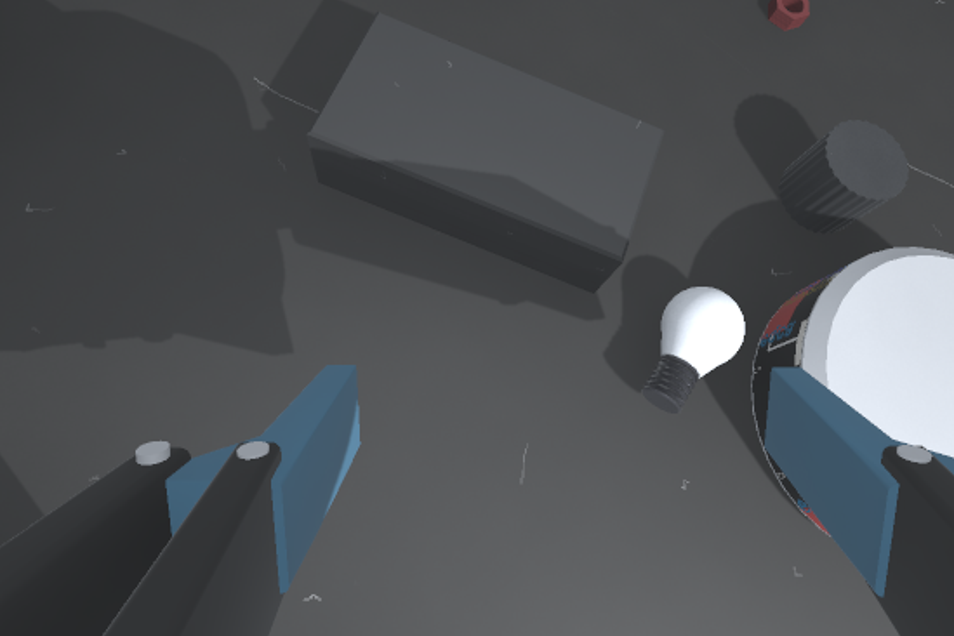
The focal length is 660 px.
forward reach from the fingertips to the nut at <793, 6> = 5.3 in.
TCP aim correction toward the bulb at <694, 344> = 1.5 in to the right, then 0.0 in up.
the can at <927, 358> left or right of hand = Right.
